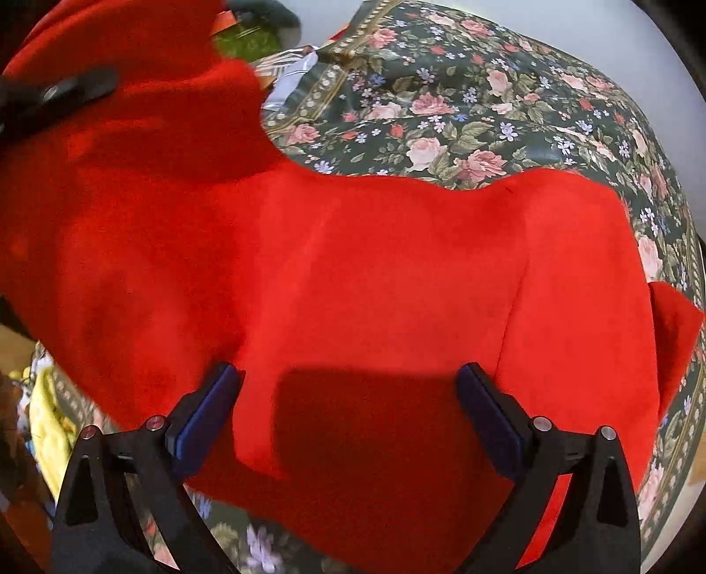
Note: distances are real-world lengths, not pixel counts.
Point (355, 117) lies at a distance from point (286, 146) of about 12 centimeters.
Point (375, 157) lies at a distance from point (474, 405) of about 25 centimeters.
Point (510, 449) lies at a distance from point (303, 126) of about 41 centimeters.
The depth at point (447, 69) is 27 centimeters.
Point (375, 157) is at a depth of 26 centimeters.
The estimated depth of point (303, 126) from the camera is 34 centimeters.
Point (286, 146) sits 31 centimeters from the camera.
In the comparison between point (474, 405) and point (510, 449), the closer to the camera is point (510, 449).
